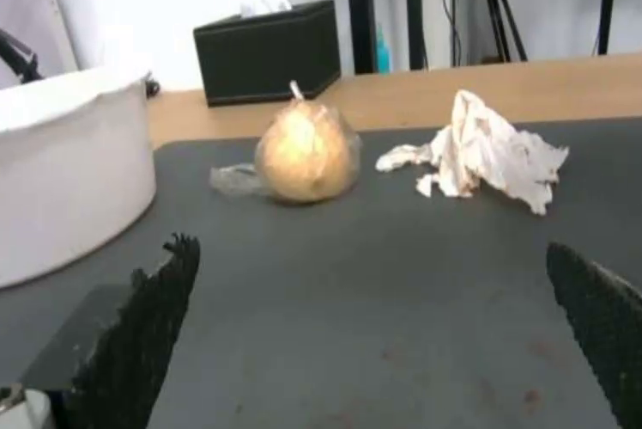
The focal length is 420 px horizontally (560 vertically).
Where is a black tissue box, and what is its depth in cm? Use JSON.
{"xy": [268, 51], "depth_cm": 63.3}
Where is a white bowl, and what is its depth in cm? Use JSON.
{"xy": [30, 174], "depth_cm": 30.0}
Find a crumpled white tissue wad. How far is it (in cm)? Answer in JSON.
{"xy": [481, 151], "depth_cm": 32.3}
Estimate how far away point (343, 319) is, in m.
0.246
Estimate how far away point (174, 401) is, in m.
0.220
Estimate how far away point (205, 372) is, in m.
0.233
